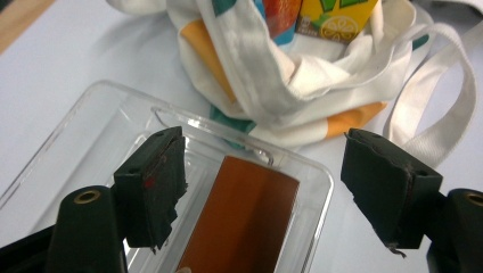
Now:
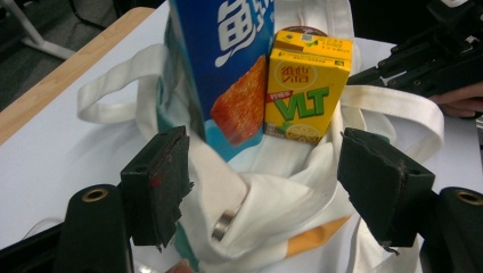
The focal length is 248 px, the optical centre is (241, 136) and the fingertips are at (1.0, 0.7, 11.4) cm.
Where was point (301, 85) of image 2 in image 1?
out of view
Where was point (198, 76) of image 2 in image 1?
out of view
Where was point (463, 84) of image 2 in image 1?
out of view
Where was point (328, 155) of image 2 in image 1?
[368, 46]
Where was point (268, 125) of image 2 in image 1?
[302, 20]
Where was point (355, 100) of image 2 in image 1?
out of view
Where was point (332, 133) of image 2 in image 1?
[371, 27]
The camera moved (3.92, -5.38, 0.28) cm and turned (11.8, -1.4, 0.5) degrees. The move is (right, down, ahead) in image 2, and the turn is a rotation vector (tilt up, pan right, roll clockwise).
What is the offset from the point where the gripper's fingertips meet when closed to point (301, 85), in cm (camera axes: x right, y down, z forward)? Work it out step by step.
In image 1: out of view, so can't triangulate
Depth by eye ≈ 21.2 cm
Right of the camera = (x - centre x) * depth / focal length = (301 - 241) * 21.2 / 248 = 5.1 cm
Down from the camera = (y - centre y) * depth / focal length = (85 - 136) * 21.2 / 248 = -4.4 cm
From the fingertips = (right, down, depth) - fingertips = (5.1, -4.4, 21.2) - (1.0, 0.7, 11.4) = (4.1, -5.1, 9.8) cm
Between the fingers? no
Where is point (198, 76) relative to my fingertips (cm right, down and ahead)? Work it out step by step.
In image 1: out of view, so can't triangulate
Depth by eye ≈ 15.5 cm
Right of the camera = (x - centre x) * depth / focal length = (198 - 241) * 15.5 / 248 = -2.7 cm
Down from the camera = (y - centre y) * depth / focal length = (76 - 136) * 15.5 / 248 = -3.8 cm
From the fingertips = (right, down, depth) - fingertips = (-2.7, -3.8, 15.5) - (1.0, 0.7, 11.4) = (-3.7, -4.5, 4.1) cm
Between the fingers? no
